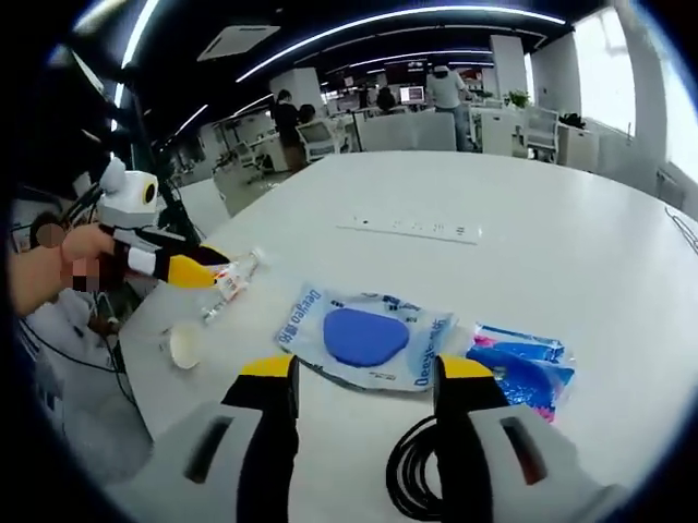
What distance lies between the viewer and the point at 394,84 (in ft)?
8.451

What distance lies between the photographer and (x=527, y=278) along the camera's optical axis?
281mm

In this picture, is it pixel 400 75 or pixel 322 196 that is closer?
pixel 322 196

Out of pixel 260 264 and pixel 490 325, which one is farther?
pixel 260 264

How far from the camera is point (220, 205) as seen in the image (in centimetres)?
184.8

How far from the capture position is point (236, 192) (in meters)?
3.741

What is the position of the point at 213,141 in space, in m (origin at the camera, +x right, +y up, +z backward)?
(-3.287, 2.506, -3.857)

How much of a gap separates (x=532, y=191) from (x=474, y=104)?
3.655 meters

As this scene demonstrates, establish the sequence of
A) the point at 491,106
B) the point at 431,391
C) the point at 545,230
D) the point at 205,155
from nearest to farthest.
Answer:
the point at 431,391 → the point at 545,230 → the point at 491,106 → the point at 205,155

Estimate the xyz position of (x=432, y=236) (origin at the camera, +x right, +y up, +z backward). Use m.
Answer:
(0.129, 0.031, -0.404)

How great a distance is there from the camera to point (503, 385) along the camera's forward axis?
17.5cm

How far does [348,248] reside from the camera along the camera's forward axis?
427 millimetres

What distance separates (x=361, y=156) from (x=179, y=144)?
16.350 feet

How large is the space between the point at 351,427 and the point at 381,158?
899mm

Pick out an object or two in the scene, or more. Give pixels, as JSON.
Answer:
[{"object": "coil", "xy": [420, 479]}]

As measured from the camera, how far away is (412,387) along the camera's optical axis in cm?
19.7

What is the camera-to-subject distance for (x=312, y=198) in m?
0.660

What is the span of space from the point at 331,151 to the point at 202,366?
2758 millimetres
